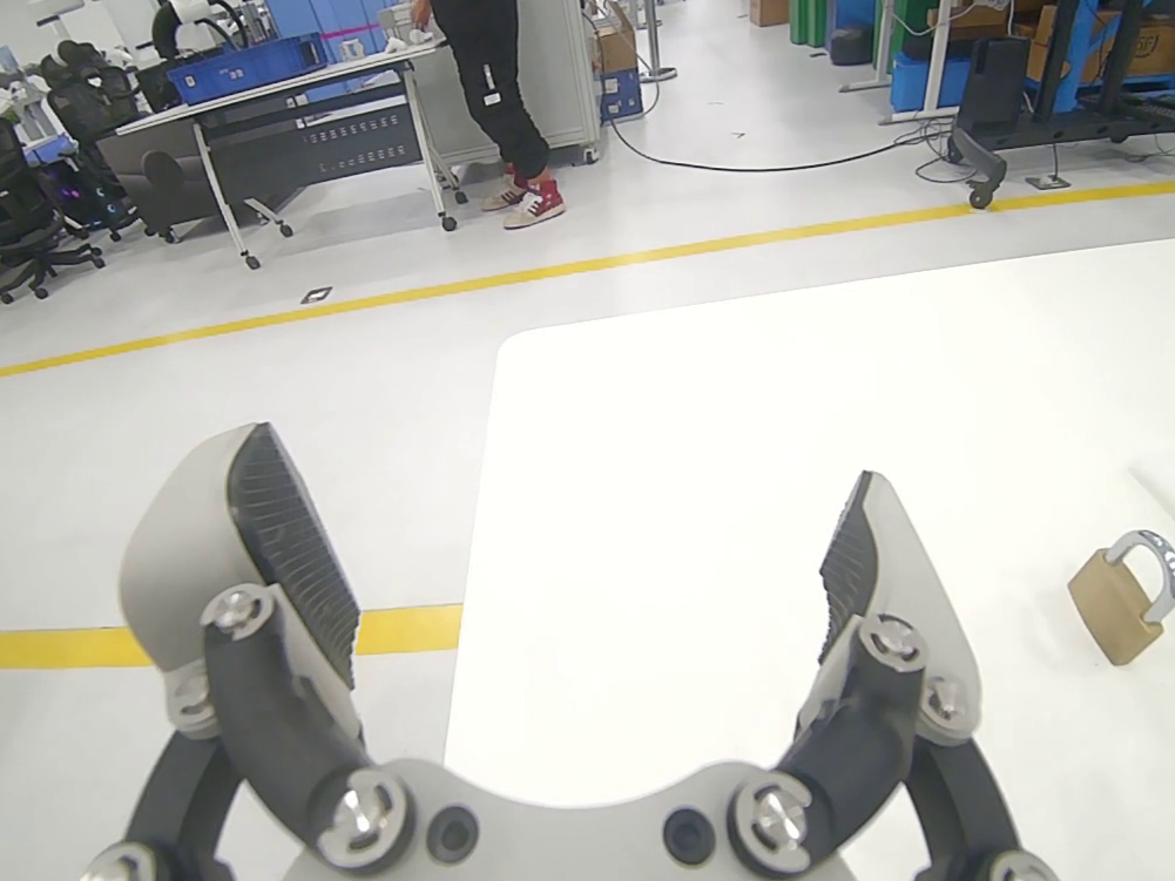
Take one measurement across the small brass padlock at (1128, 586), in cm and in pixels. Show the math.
True size ≈ 4.2 cm
Edge pixels: (1104, 549), (1161, 634)
Size in pixels = √((1161 - 1104)² + (634 - 549)²) = 102 px
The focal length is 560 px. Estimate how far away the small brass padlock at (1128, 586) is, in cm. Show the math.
Depth = focal length × true size / size in pixels = 560 × 4.2 / 102 = 23.1 cm
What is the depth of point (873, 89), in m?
3.161
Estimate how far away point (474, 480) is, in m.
1.466
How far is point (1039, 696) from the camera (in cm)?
24.6
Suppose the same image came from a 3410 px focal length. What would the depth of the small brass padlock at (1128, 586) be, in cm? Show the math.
Depth = focal length × true size / size in pixels = 3410 × 4.2 / 102 = 140.4 cm
